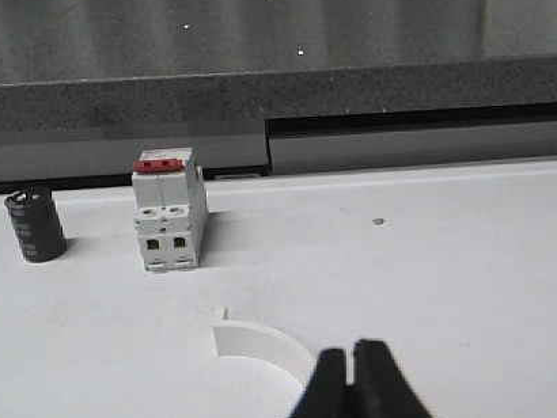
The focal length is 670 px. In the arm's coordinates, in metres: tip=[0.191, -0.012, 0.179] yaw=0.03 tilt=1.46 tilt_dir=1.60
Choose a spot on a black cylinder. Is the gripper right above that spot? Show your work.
Black cylinder: at (31, 209)
Spot straight below the gripper: below the image
Gap right in the image ≈ -0.223 m
Gap up in the image ≈ 0.321 m
Image right, in the arm's axes = (cos(yaw), sin(yaw)) = (cos(0.03), sin(0.03)) = (1.000, 0.030)
Image up, in the arm's axes = (-sin(yaw), cos(yaw)) = (-0.030, 1.000)
Move = gap right · image right + gap up · image up = -0.223 · (1.000, 0.030) + 0.321 · (-0.030, 1.000) = (-0.233, 0.314) m
Target = tip + move = (0.191, -0.012) + (-0.233, 0.314) = (-0.042, 0.302) m
Distance to move = √((-0.233)² + 0.314²) = 0.391 m
Lined up (within 0.02 m)? 0.391 ≥ 0.02, so no
